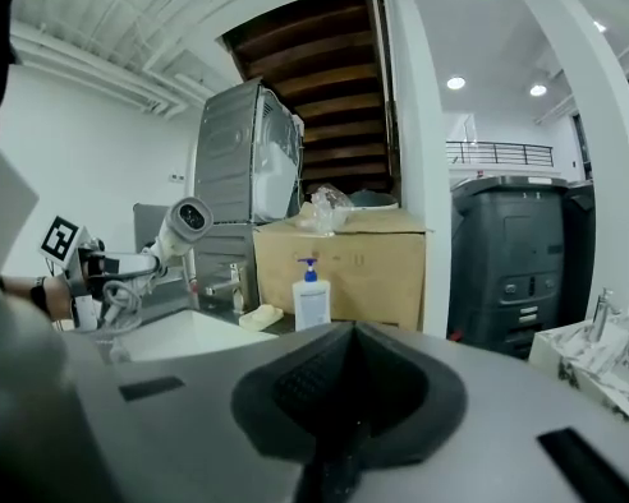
**Would pixel x=290, y=226 be farther from the viewpoint than pixel x=226, y=164? (yes/no)**
no

**Estimate the distance from the camera to pixel x=232, y=119. Tell me briefly.**
952 millimetres from the camera.

**Find the distance between pixel x=232, y=119 and pixel x=292, y=305. Tell me briefly.**
About 1067 millimetres.

**Tell me the distance from the viewpoint to pixel x=350, y=167. Tell me briefly.**
2193 millimetres from the camera.

**How far away does pixel x=224, y=310 sit from the point where this was shot? Tell me briefly.**
Maybe 677 millimetres.

**Between pixel x=249, y=109 and pixel x=292, y=305, which is further from where the shot was taken? Tell me briefly.**
Pixel x=249, y=109 is more distant.

**Give an estimate of the distance between pixel x=249, y=109 and pixel x=350, y=167. Tell me briefly.**
Around 1552 millimetres, point to point.

**how far is it pixel x=224, y=310 to pixel x=290, y=226
Tell me briefly.**
They're about 385 millimetres apart.

